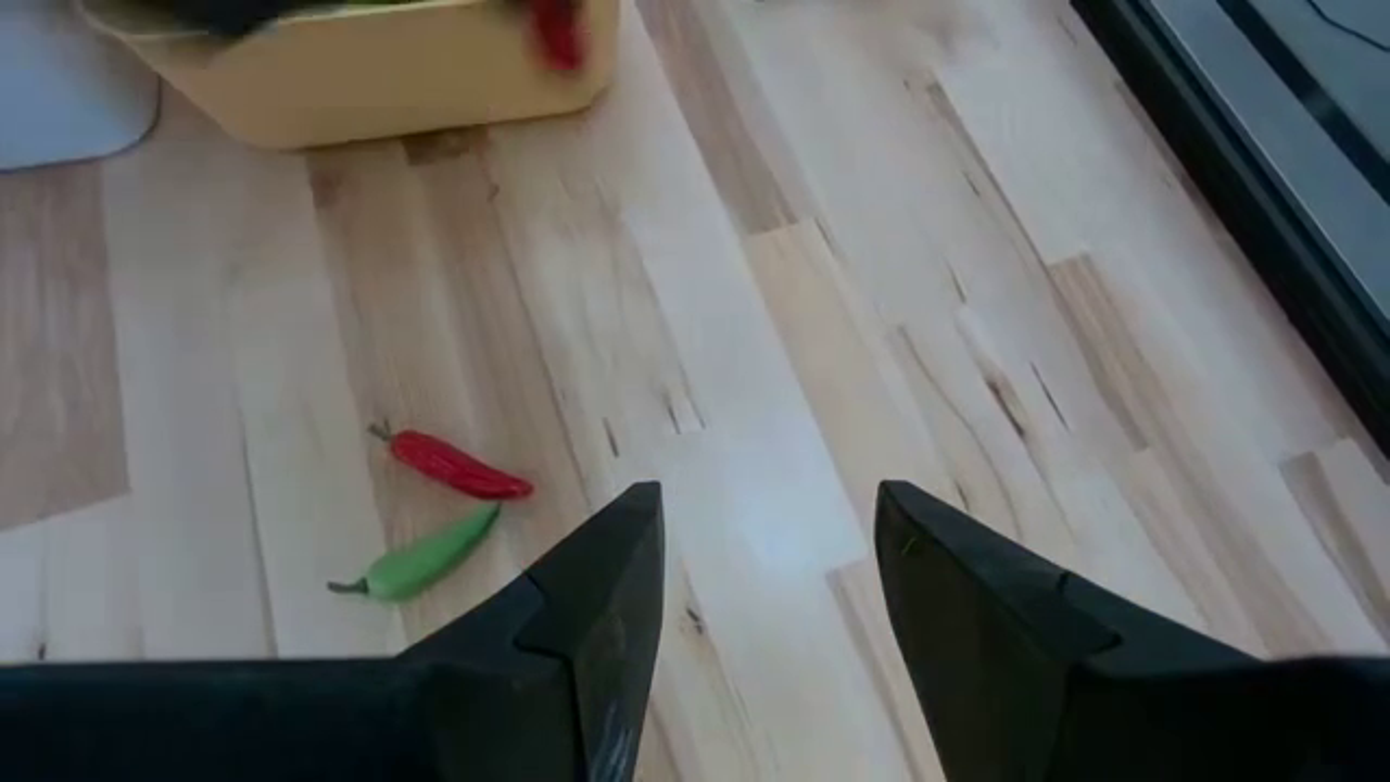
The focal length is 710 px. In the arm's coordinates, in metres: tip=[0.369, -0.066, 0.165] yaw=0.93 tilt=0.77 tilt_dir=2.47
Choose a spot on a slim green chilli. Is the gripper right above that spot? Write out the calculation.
Slim green chilli: pixel (413, 565)
Where the gripper would land: (722, 624)
Offset right in the picture ≈ -0.115 m
Offset up in the picture ≈ 0.019 m
Picture right, in the arm's axes = (cos(yaw), sin(yaw)) = (cos(0.93), sin(0.93)) = (0.598, 0.802)
Picture up, in the arm's axes = (-sin(yaw), cos(yaw)) = (-0.802, 0.598)
Move = offset right * picture right + offset up * picture up = -0.115 * (0.598, 0.802) + 0.019 * (-0.802, 0.598) = (-0.084, -0.081) m
Target = tip + move = (0.369, -0.066) + (-0.084, -0.081) = (0.285, -0.147) m
Length of the move = sqrt((-0.084)^2 + (-0.081)^2) = 0.117 m
Lined up (within 0.02 m)? 0.117 >= 0.02, so no
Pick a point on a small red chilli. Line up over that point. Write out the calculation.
Small red chilli: pixel (422, 452)
Where the gripper would land: (722, 624)
Offset right in the picture ≈ -0.119 m
Offset up in the picture ≈ 0.062 m
Picture right, in the arm's axes = (cos(yaw), sin(yaw)) = (cos(0.93), sin(0.93)) = (0.598, 0.802)
Picture up, in the arm's axes = (-sin(yaw), cos(yaw)) = (-0.802, 0.598)
Move = offset right * picture right + offset up * picture up = -0.119 * (0.598, 0.802) + 0.062 * (-0.802, 0.598) = (-0.121, -0.058) m
Target = tip + move = (0.369, -0.066) + (-0.121, -0.058) = (0.248, -0.124) m
Length of the move = sqrt((-0.121)^2 + (-0.058)^2) = 0.134 m
Lined up to begin with (within 0.02 m)? 0.134 >= 0.02, so no
